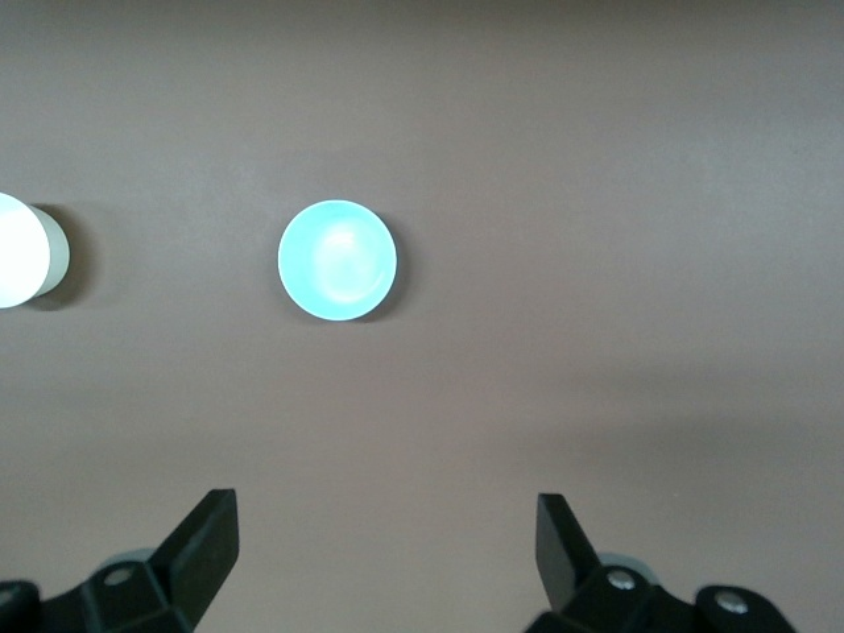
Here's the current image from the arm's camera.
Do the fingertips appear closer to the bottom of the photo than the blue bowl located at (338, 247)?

Yes

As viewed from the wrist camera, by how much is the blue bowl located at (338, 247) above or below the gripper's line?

Up by 91 mm

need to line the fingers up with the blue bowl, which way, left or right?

Left

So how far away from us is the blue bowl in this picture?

541 mm

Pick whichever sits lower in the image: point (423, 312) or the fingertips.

The fingertips

